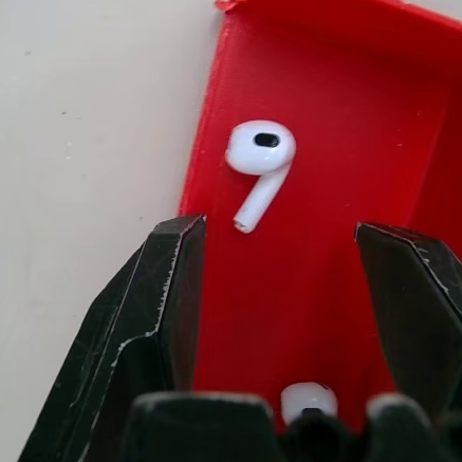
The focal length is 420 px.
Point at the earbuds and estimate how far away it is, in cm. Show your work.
Pixel: (261, 161)
Opposite edges: (227, 164), (280, 185)
Size in the image = √((280 − 227)² + (185 − 164)²) = 57 px
Physical size ≈ 1.6 cm
Depth = focal length × physical size / size in the image = 420 × 1.6 / 57 = 11.8 cm
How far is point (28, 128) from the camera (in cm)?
11.5
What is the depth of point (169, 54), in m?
0.116
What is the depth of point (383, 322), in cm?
9.4
